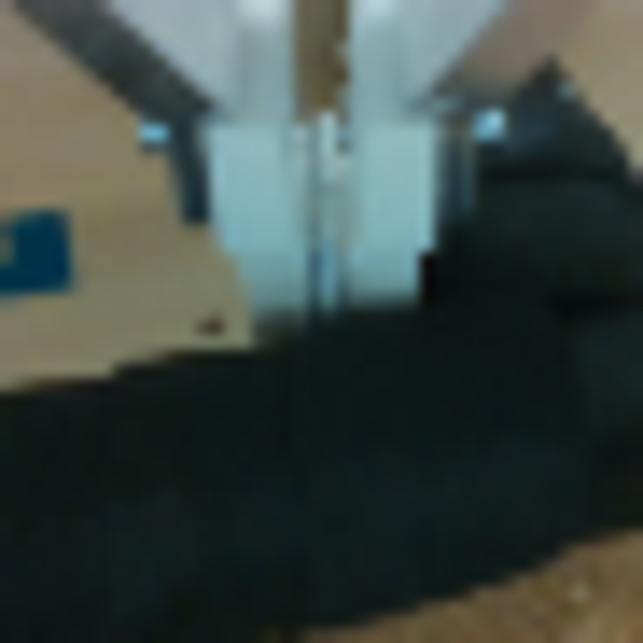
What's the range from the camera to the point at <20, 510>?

188 mm

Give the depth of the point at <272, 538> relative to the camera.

188 mm

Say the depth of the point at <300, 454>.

187 mm

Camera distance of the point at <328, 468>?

186 mm

